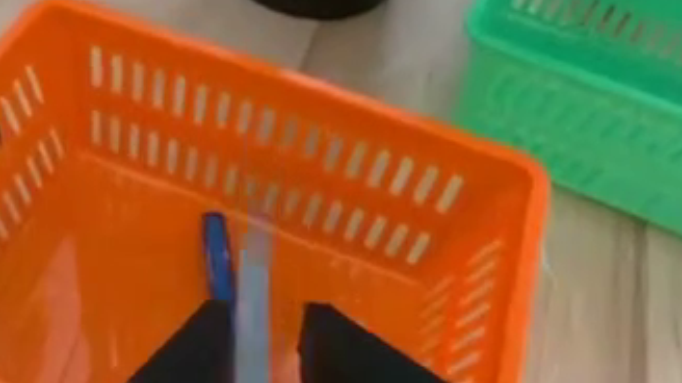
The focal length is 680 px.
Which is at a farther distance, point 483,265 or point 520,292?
point 483,265

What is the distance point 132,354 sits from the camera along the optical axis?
0.187 meters

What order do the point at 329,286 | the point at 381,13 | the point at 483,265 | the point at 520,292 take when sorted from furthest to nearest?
the point at 381,13, the point at 329,286, the point at 483,265, the point at 520,292

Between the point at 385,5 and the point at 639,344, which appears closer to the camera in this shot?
the point at 639,344

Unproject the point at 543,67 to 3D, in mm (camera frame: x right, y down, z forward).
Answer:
(59, -37, 217)

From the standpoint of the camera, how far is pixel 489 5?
0.244 m

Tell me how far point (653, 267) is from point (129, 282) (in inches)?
7.01

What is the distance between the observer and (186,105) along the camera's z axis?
7.90 inches

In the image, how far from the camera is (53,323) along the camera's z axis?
18.6 centimetres

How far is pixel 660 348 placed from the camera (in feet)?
0.765

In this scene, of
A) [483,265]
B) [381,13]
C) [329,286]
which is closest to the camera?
[483,265]

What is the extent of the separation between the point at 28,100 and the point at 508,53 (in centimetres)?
14.5

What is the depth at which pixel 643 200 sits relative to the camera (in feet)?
0.825

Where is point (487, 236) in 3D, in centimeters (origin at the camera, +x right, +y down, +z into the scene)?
(3.8, 1.2, 19.1)

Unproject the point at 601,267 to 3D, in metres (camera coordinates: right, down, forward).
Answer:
(0.086, 0.026, 0.248)

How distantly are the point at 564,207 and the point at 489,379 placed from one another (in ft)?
0.404

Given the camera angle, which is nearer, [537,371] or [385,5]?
[537,371]

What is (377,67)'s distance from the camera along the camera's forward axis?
28.4 centimetres

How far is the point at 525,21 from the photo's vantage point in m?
0.319

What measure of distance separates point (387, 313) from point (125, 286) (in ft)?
0.267

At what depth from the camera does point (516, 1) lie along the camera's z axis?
12.42 inches

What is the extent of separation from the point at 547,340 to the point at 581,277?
3.0 cm

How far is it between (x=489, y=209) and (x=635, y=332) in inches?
3.09
